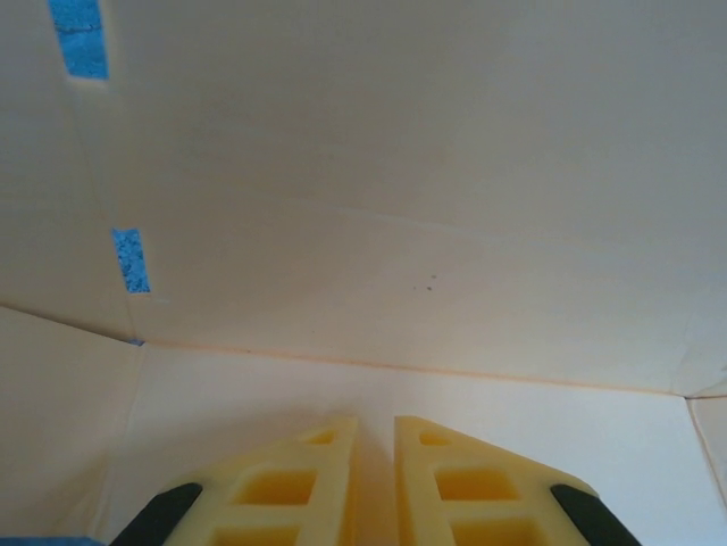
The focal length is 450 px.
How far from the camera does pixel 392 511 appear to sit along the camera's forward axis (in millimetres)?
88

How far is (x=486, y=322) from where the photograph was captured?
3.84 inches

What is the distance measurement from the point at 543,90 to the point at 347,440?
63mm

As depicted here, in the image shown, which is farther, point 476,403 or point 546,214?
point 476,403

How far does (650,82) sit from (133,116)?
2.78 inches

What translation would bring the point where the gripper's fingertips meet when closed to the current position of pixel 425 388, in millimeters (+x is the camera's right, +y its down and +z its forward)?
(12, -8, 13)

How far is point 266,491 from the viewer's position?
0.071 metres

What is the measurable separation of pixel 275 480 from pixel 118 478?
0.107 ft

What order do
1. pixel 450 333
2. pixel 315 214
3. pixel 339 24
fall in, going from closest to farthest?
pixel 339 24 < pixel 315 214 < pixel 450 333

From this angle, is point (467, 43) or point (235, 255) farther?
point (235, 255)

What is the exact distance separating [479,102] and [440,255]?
2.9cm

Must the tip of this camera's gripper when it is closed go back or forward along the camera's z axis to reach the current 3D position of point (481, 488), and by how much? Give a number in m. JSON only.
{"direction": "back", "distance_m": 0.022}

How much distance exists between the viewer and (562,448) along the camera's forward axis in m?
0.107

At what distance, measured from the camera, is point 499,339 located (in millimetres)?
102

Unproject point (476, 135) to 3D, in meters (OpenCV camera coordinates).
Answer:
(0.016, -0.020, 0.065)

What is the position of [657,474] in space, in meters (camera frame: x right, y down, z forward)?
(0.071, 0.050, 0.109)

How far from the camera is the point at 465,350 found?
4.10 inches

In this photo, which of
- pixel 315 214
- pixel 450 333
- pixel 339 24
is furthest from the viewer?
pixel 450 333

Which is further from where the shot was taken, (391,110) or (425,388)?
(425,388)

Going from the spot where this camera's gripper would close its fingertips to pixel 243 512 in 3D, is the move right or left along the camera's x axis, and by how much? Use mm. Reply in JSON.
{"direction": "left", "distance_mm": 18}

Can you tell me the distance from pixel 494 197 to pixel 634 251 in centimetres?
3.2

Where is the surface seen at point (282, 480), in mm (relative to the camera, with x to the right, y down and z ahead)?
(-14, 33, 71)

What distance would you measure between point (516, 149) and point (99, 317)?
0.085 metres

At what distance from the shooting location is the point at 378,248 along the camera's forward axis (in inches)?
3.16

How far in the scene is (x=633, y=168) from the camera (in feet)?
0.230

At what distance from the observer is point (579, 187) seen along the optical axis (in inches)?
2.85

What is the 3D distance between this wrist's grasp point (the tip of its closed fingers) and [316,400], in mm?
16
